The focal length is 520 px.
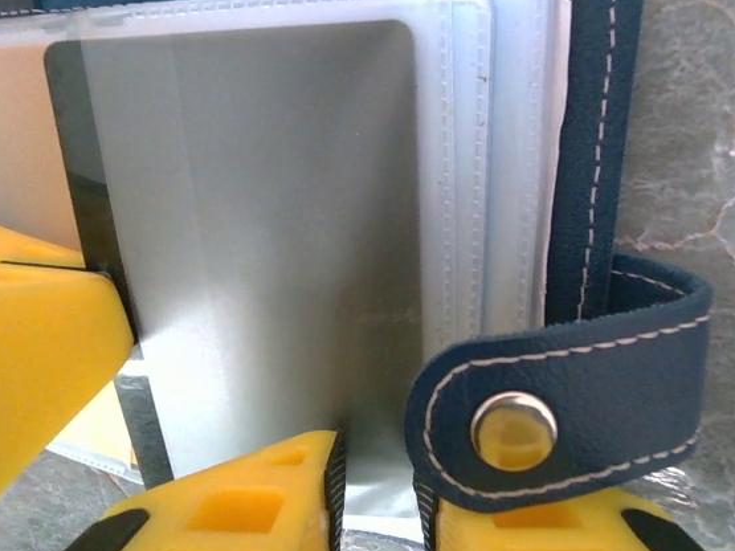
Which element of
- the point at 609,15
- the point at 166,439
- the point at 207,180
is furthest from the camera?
the point at 166,439

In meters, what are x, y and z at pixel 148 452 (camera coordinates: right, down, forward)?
(-0.046, 0.037, 0.111)

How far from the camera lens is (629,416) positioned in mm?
61

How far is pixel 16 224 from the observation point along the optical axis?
0.111 m

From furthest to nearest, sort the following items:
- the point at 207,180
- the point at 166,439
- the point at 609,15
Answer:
the point at 166,439 > the point at 207,180 > the point at 609,15

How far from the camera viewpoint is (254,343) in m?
0.095

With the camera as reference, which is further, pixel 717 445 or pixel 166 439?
pixel 166 439

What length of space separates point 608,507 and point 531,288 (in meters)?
0.031

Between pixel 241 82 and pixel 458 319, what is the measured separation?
0.166 ft

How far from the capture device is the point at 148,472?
112mm

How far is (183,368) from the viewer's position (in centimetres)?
10.1

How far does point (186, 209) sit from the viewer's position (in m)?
0.090

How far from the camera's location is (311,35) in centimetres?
7.4

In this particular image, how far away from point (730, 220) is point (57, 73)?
4.27 inches

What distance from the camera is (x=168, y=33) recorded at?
7.8 cm

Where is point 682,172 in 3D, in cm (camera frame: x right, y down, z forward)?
(4.5, -1.5, 7.1)

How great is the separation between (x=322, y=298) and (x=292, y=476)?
29mm

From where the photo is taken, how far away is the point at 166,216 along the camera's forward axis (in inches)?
3.60

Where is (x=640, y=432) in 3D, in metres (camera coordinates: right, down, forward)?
(0.033, 0.019, 0.061)

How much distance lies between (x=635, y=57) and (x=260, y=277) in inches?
2.62

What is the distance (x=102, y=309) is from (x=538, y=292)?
2.74 inches

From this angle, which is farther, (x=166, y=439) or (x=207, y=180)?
(x=166, y=439)

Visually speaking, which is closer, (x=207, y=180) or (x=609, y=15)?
(x=609, y=15)
